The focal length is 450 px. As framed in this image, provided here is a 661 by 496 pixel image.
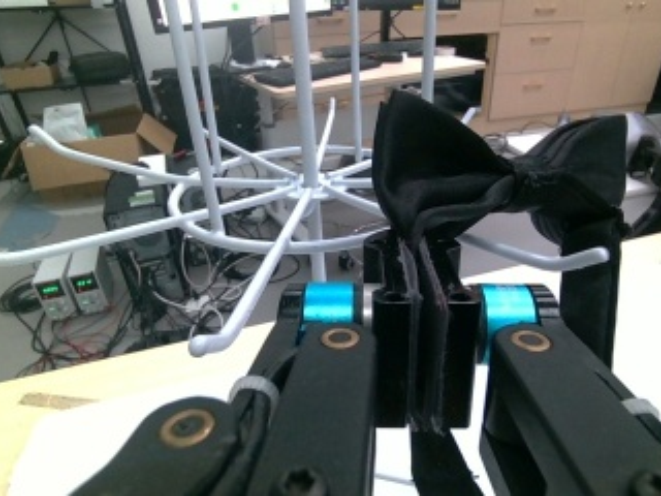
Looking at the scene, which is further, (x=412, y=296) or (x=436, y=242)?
(x=436, y=242)

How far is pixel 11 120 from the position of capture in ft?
8.45

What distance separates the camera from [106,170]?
7.305 ft

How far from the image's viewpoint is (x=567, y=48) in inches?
106.10

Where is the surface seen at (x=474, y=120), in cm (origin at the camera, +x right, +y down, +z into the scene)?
(91.9, -81.1, 279.7)

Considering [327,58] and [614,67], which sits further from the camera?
[614,67]

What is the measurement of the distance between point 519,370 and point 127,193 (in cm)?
153.7

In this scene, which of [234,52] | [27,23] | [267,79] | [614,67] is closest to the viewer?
[267,79]

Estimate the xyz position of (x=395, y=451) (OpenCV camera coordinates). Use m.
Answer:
(0.044, 0.137, 0.298)

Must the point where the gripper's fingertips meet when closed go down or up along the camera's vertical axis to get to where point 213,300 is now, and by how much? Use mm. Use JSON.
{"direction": "down", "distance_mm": 166}

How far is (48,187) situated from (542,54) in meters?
2.84

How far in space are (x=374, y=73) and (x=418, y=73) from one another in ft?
0.46

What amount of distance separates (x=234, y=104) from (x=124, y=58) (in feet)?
1.98

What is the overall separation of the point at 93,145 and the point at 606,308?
7.863ft

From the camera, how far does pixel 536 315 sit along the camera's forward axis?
80 millimetres

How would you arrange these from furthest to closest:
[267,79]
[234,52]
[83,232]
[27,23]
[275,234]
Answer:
[27,23], [83,232], [275,234], [234,52], [267,79]

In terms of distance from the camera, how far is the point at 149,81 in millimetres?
2513

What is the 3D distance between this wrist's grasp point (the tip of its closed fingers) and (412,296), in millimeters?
29

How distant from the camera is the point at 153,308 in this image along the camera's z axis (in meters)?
1.46

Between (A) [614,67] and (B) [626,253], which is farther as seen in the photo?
(A) [614,67]

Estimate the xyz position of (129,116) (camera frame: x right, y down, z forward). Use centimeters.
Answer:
(-105.2, -69.0, 243.2)

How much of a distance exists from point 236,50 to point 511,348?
5.644ft

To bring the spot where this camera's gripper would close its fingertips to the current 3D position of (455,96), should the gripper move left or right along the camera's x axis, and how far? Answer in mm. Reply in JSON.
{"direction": "right", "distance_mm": 800}

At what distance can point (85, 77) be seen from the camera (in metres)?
2.42

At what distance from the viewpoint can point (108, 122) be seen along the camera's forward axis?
238.5cm

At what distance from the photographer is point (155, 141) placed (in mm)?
2320

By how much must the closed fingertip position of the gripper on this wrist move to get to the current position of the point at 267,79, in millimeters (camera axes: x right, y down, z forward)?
(-204, -512, 1246)
